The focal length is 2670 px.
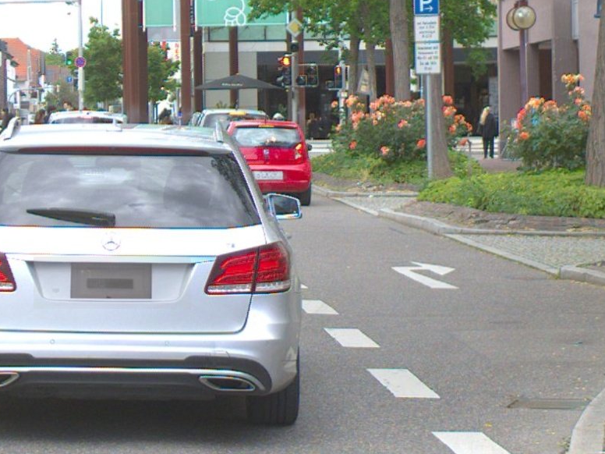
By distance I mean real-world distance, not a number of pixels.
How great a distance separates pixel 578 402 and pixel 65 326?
154 inches

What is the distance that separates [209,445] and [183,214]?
47.3 inches

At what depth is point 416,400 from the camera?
48.1 feet

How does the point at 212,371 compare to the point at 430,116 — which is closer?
the point at 212,371

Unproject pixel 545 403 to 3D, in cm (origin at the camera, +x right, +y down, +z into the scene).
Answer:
(133, 96, 1482)

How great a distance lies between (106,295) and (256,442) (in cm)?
126

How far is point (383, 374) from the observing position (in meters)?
16.2

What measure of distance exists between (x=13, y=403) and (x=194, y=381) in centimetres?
83

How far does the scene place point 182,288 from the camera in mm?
12088

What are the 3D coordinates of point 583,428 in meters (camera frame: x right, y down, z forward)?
(1.42, 1.01, 13.66)

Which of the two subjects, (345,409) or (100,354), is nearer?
(100,354)

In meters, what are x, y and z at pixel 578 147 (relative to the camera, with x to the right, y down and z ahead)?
(3.84, -1.10, 37.70)

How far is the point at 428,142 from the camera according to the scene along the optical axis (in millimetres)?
53781

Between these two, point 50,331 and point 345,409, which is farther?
point 345,409

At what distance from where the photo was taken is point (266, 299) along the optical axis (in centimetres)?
1208

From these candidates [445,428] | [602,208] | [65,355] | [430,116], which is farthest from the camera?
[430,116]

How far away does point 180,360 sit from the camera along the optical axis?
39.0 ft

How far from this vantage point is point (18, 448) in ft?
40.7

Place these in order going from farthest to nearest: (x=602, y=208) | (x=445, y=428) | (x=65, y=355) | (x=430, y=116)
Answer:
1. (x=430, y=116)
2. (x=602, y=208)
3. (x=445, y=428)
4. (x=65, y=355)

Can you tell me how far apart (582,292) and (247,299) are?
12.0 meters

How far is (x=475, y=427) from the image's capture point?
13584 millimetres

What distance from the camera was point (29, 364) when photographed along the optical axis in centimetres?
1190

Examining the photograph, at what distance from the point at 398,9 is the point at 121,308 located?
53004 mm
